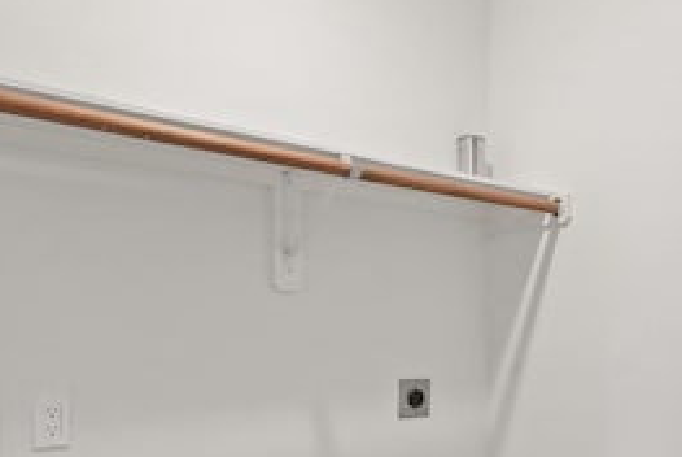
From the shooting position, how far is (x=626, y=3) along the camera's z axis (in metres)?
2.06

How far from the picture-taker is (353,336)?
6.89 ft

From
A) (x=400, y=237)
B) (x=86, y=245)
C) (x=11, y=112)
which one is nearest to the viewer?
(x=11, y=112)

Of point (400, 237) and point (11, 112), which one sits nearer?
point (11, 112)

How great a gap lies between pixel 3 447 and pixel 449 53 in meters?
1.64

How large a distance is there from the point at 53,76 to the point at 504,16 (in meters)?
1.36

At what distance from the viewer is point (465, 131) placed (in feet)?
8.01

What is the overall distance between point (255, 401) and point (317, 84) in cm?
87

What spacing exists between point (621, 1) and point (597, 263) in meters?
0.72

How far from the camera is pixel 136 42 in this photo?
1.90 m

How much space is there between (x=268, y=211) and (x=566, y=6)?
1.07 meters

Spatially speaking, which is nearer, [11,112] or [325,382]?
[11,112]

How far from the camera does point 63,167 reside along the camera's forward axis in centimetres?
176

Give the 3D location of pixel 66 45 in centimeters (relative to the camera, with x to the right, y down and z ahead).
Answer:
(-57, -38, 182)

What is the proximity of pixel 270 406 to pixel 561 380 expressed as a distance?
32.8 inches

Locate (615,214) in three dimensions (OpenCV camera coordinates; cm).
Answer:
(76, -4, 201)

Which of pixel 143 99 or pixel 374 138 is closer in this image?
pixel 143 99

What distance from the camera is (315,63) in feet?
7.12

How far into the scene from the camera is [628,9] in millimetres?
2052

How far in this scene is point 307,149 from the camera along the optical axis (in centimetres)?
180

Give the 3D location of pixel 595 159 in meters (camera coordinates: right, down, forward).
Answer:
(0.72, -0.19, 2.09)

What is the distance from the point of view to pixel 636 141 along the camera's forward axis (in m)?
1.98

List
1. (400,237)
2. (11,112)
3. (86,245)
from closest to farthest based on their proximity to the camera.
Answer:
1. (11,112)
2. (86,245)
3. (400,237)
